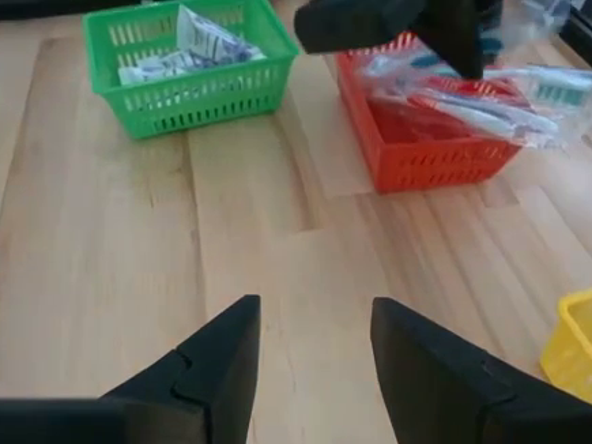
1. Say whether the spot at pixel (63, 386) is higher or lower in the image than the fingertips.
lower
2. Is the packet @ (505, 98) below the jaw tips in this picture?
no
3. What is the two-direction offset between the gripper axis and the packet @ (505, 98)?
13.9 cm right / 3.9 cm up
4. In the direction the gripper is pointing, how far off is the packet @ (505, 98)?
~21.5 cm
